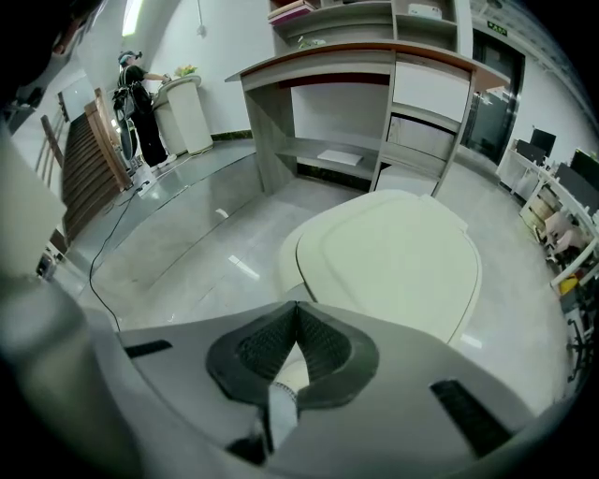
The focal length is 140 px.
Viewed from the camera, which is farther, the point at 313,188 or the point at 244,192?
the point at 313,188

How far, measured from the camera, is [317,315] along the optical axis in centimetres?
8.5

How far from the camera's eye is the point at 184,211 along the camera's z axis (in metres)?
0.587

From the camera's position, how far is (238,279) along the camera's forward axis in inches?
21.91

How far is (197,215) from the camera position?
65.1cm

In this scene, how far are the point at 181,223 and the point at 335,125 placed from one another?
1036 mm

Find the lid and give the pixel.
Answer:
[387,257]

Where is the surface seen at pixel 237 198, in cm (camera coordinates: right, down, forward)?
(-40.4, -22.7, 83.4)

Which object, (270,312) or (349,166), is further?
(349,166)

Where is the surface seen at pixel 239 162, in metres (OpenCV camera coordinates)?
(-0.364, -0.425, 0.737)

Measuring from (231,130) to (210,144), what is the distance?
11.15 inches

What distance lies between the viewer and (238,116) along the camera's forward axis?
1.078 m

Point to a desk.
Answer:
(375, 66)

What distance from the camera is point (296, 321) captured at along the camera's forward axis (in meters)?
0.101

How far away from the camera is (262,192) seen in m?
0.984

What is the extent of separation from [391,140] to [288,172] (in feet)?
2.661

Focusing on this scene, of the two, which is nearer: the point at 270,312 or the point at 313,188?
the point at 270,312

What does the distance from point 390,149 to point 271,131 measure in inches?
26.77

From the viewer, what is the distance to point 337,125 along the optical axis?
0.727 metres
